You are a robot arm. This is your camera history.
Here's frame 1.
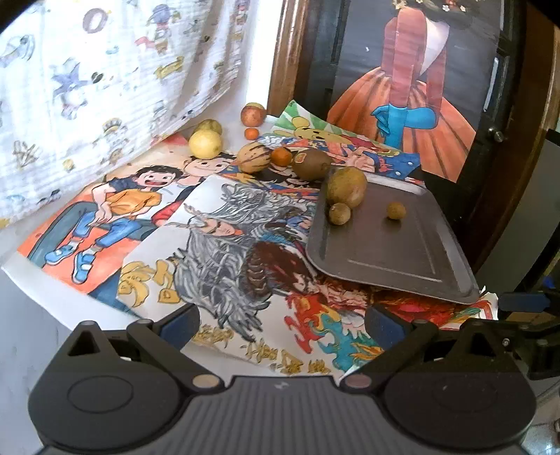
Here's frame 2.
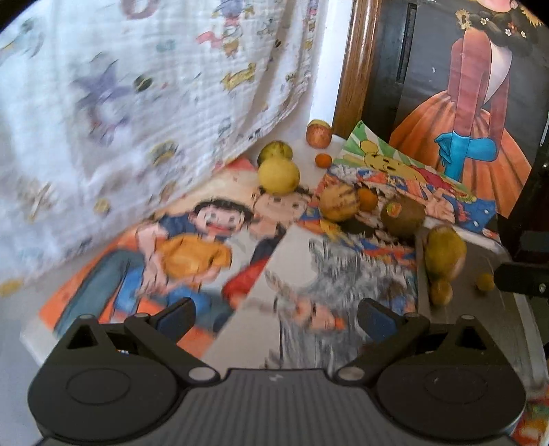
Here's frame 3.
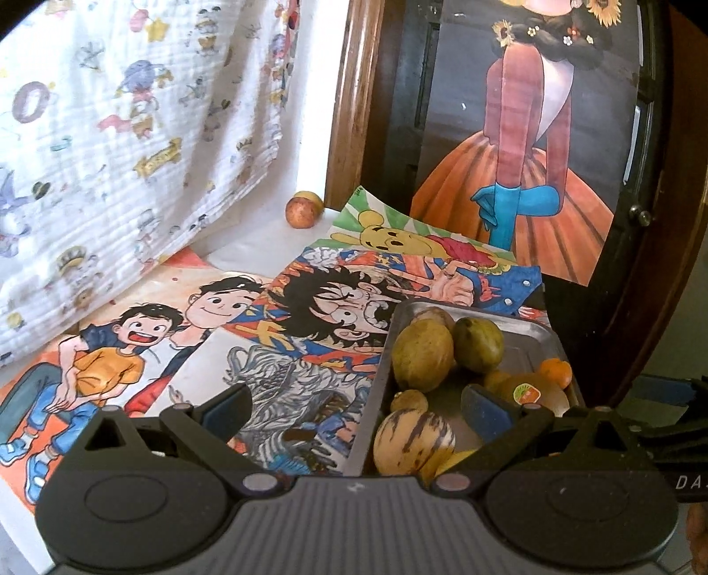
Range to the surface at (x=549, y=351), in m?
Approximately 0.327m
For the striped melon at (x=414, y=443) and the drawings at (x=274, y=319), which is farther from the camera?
The drawings
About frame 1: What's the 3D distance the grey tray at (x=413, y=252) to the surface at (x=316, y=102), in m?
Approximately 0.790m
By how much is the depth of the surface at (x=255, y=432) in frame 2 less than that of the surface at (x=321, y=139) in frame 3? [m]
0.618m
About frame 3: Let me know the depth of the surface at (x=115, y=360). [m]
Approximately 0.241m
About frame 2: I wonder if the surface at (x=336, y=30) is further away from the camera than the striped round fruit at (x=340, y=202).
Yep
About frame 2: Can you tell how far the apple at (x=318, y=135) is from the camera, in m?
Approximately 0.560m
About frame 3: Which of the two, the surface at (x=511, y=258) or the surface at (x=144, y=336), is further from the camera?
The surface at (x=511, y=258)
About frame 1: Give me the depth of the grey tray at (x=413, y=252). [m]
Approximately 0.294m
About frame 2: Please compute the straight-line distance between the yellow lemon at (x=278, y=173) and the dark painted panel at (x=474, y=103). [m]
Approximately 0.798m
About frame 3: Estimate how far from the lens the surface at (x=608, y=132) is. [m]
Approximately 0.628m
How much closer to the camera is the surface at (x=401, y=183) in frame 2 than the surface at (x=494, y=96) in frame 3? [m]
0.249m
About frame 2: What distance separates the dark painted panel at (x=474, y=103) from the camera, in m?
Approximately 0.575m
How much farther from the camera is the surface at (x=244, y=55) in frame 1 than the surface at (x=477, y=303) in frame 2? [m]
0.350m
